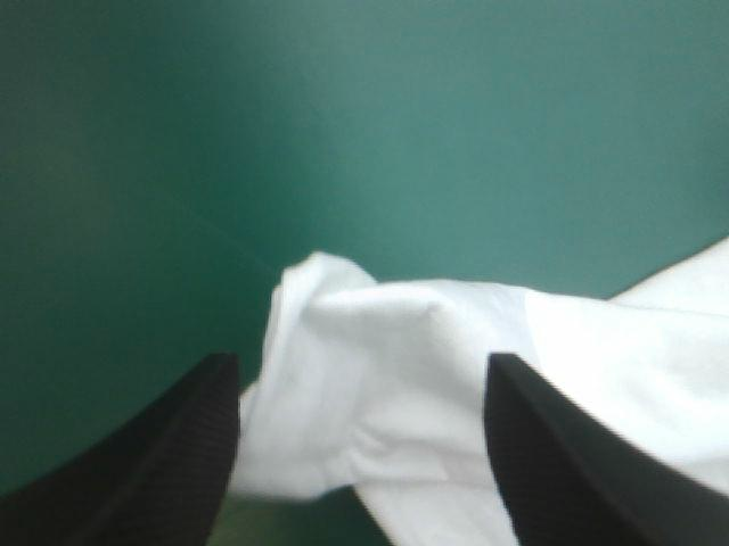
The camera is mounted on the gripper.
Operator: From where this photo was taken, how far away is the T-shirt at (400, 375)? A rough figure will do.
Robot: I'd say 212 mm.
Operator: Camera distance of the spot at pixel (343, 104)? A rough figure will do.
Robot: I'd estimate 237 mm.
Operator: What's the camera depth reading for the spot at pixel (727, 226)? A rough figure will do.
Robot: The depth is 221 mm.
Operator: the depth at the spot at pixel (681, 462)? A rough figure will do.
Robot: The depth is 196 mm.
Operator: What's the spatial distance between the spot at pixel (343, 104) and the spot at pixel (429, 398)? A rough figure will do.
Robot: Roughly 124 mm in a straight line.
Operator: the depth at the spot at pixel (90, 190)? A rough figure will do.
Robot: 241 mm or so.
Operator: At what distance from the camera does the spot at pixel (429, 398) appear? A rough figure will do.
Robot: The camera is 209 mm from the spot at pixel (429, 398).
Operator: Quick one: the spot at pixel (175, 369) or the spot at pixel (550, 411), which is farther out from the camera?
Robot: The spot at pixel (175, 369) is further away.
